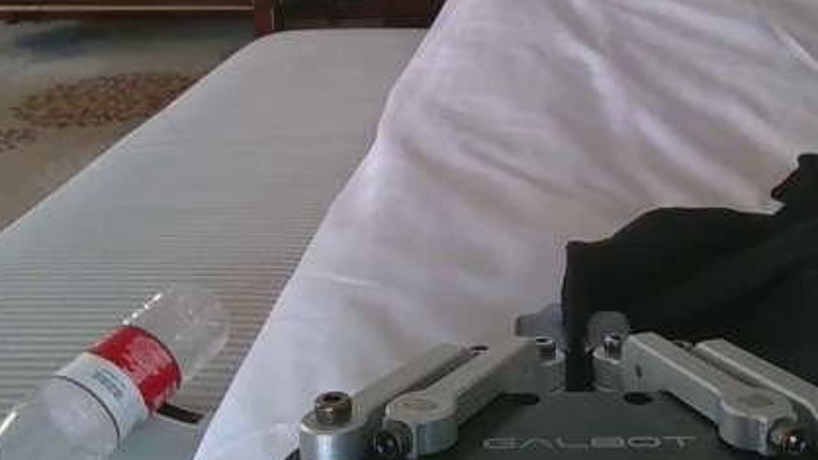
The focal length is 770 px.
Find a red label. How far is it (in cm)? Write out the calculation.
Location: (132, 349)
Edges: (112, 335), (171, 392)
Size in pixels = √((171 − 112)² + (392 − 335)²) = 82 px
Actual size ≈ 5.6 cm
Distance = focal length × actual size ÷ size in pixels = 770 × 5.6 ÷ 82 = 52.6 cm
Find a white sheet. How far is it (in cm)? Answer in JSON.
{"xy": [605, 75], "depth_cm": 69.8}
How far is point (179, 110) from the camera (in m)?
1.192
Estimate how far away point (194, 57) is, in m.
3.024
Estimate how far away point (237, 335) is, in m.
0.637
